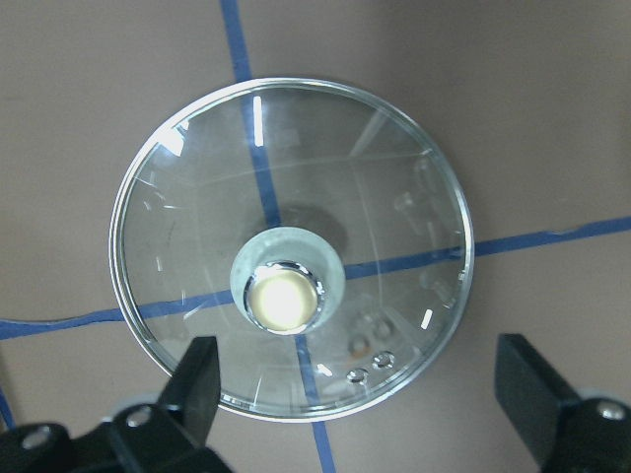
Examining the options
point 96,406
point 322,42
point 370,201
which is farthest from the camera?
point 96,406

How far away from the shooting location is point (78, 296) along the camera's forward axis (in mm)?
321

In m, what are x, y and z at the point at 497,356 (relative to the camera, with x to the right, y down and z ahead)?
(0.054, 0.038, 0.144)

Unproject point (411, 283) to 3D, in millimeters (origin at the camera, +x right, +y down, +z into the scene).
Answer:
(60, 33, 313)

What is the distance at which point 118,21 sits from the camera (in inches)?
10.65

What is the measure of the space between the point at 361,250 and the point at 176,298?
13.1cm

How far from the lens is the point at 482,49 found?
271 mm

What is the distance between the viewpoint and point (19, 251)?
312mm

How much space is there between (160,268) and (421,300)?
0.179 m

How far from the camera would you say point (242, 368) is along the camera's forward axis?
13.17 inches

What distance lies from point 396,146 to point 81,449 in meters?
0.237

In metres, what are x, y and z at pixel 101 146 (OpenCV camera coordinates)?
(-0.141, -0.056, 0.292)

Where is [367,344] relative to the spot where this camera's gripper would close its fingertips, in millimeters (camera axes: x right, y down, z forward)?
(19, 39, 168)

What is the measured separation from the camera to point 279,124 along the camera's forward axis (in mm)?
286

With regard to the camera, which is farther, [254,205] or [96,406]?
[96,406]

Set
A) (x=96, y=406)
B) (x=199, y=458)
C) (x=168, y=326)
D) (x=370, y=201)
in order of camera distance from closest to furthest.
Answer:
1. (x=199, y=458)
2. (x=370, y=201)
3. (x=168, y=326)
4. (x=96, y=406)

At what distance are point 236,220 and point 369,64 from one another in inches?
5.05

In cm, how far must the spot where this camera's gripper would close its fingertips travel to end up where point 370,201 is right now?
15.3

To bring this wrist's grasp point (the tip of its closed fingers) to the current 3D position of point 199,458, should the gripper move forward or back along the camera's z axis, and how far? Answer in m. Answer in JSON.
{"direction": "back", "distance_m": 0.080}

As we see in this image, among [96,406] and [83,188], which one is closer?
[83,188]

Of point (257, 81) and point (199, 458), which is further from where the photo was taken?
point (257, 81)

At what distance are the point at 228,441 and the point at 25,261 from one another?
0.643 feet

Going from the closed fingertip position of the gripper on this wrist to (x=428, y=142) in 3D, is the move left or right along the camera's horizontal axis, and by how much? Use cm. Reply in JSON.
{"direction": "right", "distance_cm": 5.4}

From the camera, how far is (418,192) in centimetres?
29.6

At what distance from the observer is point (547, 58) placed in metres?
0.271

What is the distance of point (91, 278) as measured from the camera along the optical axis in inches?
12.48

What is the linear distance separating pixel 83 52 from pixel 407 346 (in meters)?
0.282
